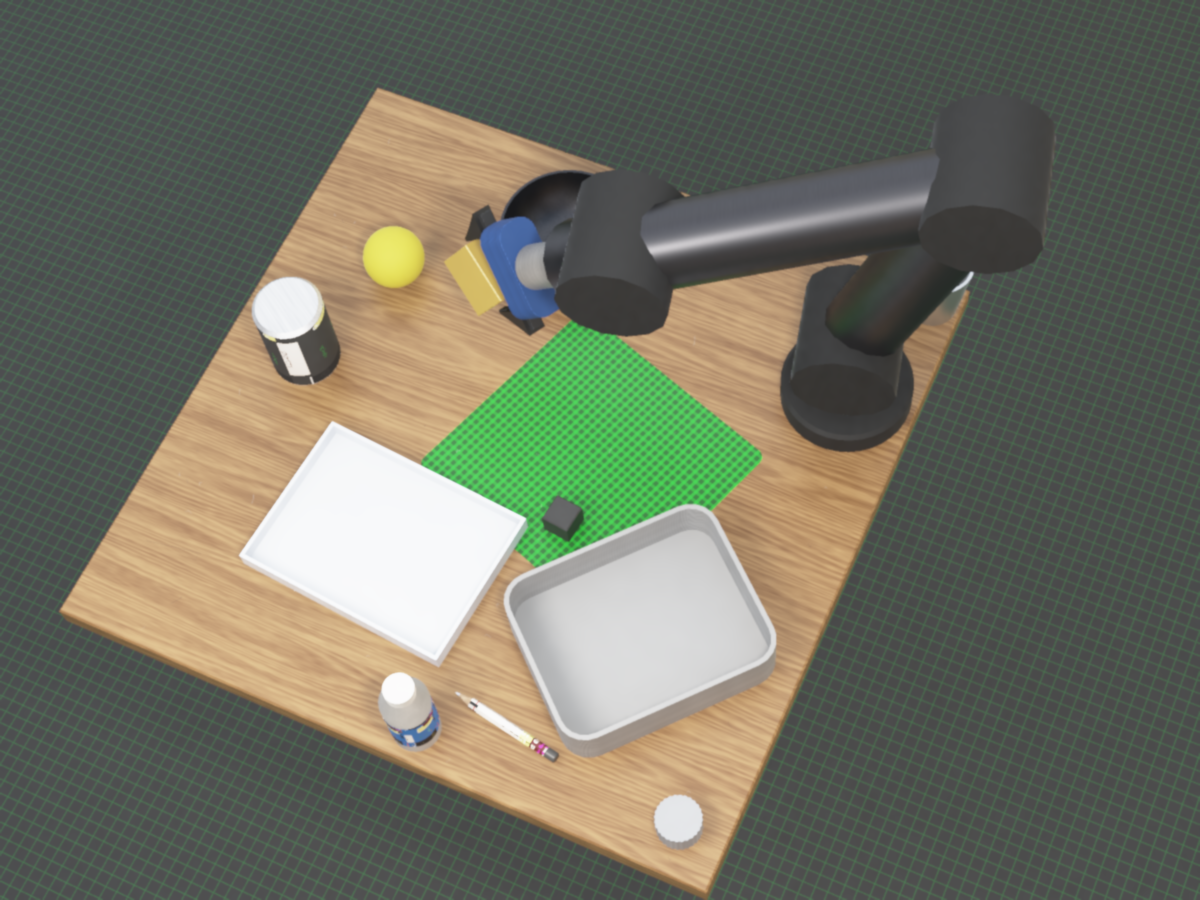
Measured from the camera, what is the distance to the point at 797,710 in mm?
2908

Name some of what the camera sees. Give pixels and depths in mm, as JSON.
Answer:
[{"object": "bin", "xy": [640, 630], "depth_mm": 1990}, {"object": "ball", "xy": [393, 257], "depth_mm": 2139}]

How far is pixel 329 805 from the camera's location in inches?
113.91

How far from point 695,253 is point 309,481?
54.8 cm

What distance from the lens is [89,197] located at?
340.3 cm

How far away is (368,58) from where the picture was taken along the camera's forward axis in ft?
11.46

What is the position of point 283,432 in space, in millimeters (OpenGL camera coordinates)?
(-336, 19, -2123)

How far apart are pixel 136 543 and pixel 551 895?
1.00m

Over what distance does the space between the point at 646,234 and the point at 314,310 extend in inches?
17.41

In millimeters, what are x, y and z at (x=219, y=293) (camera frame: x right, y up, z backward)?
(-628, 258, -3298)

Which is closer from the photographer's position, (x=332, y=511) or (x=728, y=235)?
(x=728, y=235)

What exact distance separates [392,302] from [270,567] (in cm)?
33.2

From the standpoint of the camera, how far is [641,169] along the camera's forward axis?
3349 mm

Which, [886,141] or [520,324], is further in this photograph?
[886,141]

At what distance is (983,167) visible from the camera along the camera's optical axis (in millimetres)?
1658

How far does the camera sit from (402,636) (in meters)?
2.01

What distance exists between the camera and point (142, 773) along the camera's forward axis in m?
2.94
